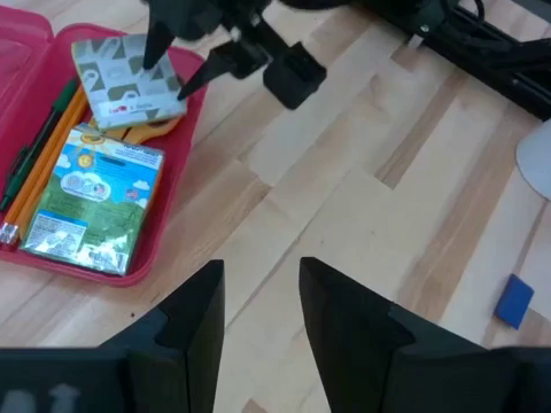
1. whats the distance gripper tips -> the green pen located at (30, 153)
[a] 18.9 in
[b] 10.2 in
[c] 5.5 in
[b]
